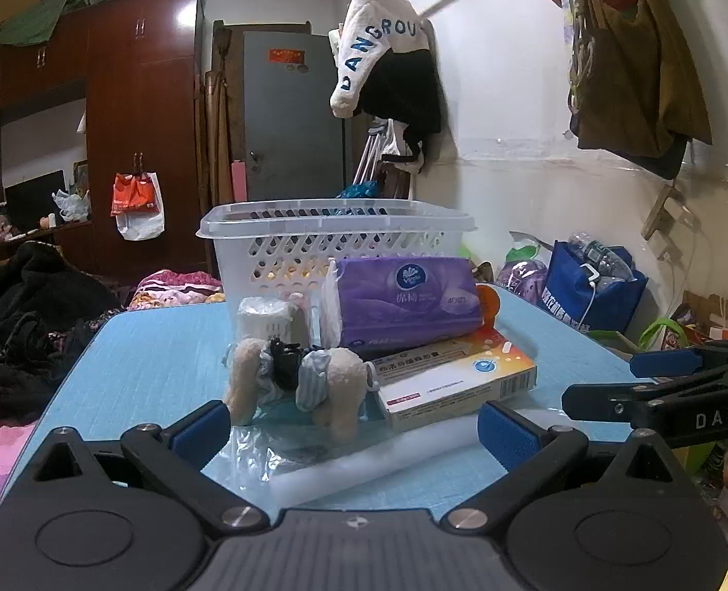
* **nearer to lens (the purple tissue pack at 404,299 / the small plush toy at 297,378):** small plush toy
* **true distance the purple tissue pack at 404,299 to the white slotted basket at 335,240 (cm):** 9.4
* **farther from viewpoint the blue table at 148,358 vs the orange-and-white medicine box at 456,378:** blue table
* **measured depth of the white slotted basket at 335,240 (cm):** 35.0
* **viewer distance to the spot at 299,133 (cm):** 263.8
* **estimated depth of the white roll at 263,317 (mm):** 290
